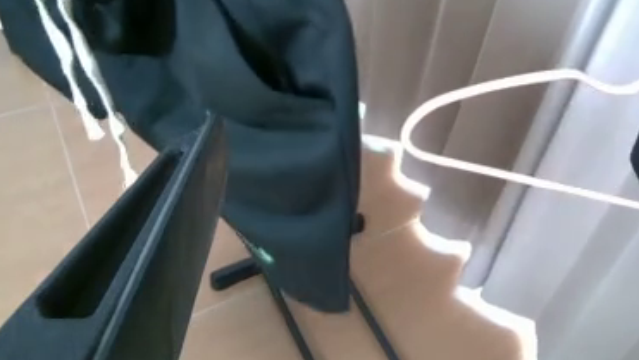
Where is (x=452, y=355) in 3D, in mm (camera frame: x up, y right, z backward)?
(-413, 311, -1267)

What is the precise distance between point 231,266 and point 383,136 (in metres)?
0.594

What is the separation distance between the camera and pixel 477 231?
136.3cm

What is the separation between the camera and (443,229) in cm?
144.6

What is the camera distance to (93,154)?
1.611 metres

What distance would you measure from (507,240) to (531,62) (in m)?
0.405

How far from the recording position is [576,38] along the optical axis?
2.730ft

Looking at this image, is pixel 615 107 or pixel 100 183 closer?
pixel 615 107

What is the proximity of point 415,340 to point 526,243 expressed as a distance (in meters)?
0.359

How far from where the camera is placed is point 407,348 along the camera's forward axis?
4.192 feet

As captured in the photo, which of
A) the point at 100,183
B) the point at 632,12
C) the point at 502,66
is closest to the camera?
the point at 632,12

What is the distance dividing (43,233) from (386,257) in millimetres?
851

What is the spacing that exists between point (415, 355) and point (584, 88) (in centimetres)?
72.7

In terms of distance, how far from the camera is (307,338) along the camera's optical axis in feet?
4.206

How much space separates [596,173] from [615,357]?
0.441 m

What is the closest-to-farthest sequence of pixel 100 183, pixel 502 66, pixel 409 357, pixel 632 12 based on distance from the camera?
pixel 632 12
pixel 502 66
pixel 409 357
pixel 100 183

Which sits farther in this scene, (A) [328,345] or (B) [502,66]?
(A) [328,345]

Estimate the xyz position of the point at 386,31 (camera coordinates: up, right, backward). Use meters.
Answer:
(0.377, 0.172, -1.390)

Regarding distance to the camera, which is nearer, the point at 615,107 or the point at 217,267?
the point at 615,107

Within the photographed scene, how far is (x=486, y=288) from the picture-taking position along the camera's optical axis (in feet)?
4.327

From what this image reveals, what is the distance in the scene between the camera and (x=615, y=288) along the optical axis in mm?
959

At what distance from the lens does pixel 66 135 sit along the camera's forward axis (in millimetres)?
1655

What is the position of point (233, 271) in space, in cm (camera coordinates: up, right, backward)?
(-21.9, -20.2, -135.8)
